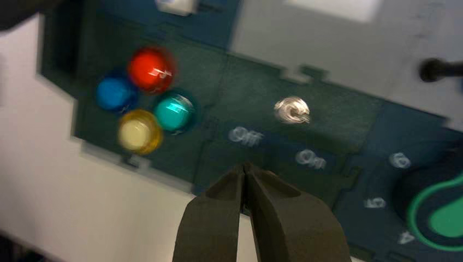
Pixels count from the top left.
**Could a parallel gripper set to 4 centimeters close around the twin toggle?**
yep

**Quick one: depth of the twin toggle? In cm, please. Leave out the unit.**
14.9

